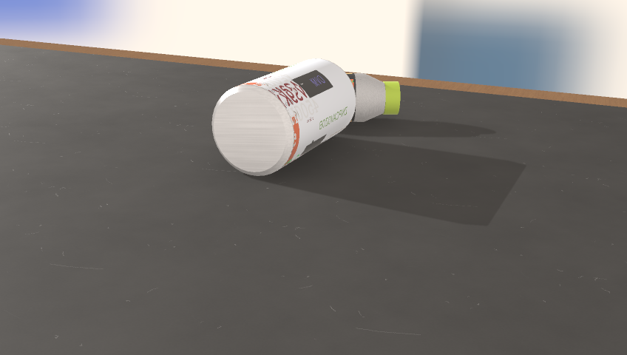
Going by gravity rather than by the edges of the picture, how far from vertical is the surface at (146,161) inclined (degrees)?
90

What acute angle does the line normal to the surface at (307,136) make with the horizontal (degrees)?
9

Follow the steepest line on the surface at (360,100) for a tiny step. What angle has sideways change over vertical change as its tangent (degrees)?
8

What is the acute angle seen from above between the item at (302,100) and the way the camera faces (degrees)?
25

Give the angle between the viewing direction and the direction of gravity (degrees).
70

